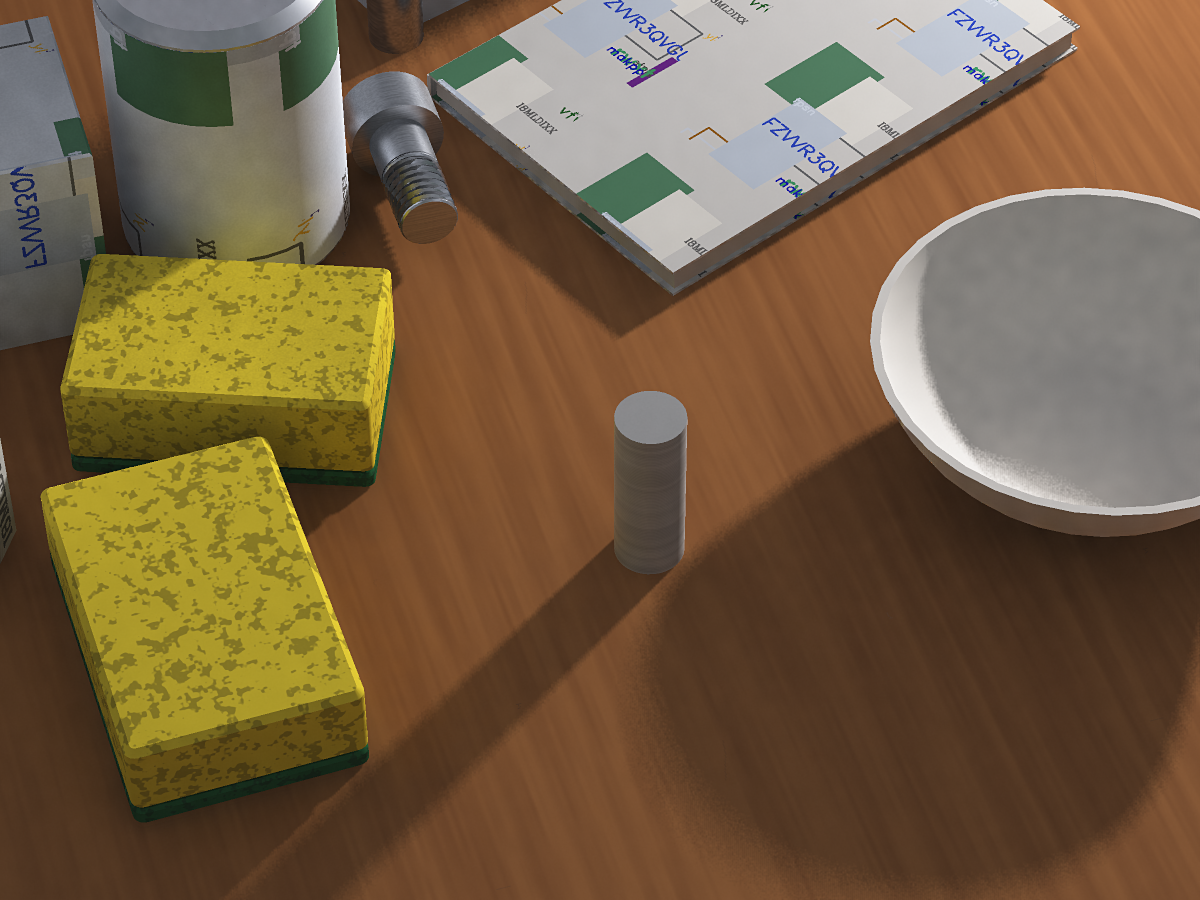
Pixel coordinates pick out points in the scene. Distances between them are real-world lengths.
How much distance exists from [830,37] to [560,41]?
0.300 ft

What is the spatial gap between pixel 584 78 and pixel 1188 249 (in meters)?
0.217

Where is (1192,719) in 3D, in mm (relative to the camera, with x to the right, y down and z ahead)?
(171, 78, 1075)

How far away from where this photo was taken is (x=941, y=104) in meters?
1.239

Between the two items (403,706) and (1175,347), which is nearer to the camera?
(403,706)

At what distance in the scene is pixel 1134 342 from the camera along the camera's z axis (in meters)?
1.169

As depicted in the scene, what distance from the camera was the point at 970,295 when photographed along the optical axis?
1.163m

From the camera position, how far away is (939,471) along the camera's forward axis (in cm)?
114.1

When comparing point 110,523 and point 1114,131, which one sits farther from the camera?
point 1114,131

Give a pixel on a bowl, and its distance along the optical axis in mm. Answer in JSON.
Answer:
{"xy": [1054, 357], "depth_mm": 1168}

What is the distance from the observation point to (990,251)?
3.818 feet

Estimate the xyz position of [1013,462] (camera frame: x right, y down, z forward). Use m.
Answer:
(0.126, 0.004, 1.138)

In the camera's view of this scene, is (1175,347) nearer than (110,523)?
No

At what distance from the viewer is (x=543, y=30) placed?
126.5 centimetres

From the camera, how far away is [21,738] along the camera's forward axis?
107.2cm

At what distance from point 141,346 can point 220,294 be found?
0.032 m

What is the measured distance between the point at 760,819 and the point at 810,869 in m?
0.022

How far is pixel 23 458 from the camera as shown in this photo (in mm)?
1146

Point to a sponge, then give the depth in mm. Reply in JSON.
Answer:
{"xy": [204, 629], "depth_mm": 1057}
